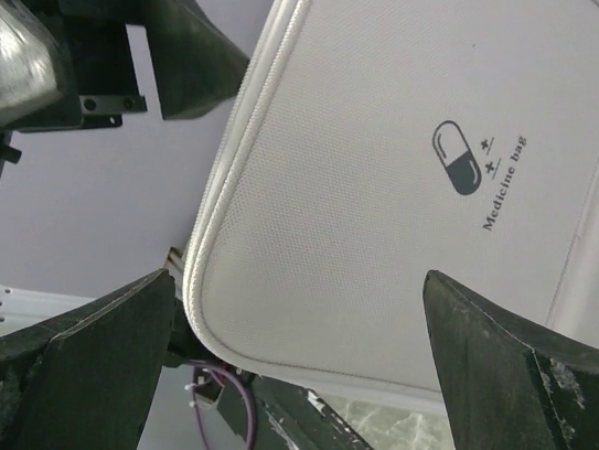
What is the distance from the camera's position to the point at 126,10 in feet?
0.728

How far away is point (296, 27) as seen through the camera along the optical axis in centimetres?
17.1

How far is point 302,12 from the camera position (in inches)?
6.76

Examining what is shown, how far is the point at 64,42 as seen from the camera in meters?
0.209

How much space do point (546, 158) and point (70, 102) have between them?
24.8 centimetres

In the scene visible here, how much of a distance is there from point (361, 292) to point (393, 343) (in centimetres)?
2.9

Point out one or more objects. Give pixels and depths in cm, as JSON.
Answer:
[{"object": "pill logo", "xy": [461, 160], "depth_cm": 21.0}]

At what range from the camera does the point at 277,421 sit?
0.541 meters

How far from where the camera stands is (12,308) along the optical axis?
47.8cm

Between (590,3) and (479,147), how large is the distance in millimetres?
121

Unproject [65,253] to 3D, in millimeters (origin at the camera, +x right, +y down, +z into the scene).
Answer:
(-418, 50, 785)

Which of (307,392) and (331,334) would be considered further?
(307,392)

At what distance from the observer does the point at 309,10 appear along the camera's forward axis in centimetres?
17.3

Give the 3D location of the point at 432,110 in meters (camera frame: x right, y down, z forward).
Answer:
(0.063, -0.054, 0.201)

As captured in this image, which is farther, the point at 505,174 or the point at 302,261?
the point at 505,174

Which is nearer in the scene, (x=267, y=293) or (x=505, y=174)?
(x=267, y=293)

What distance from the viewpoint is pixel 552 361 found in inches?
2.76

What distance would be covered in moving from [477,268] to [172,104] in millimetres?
176
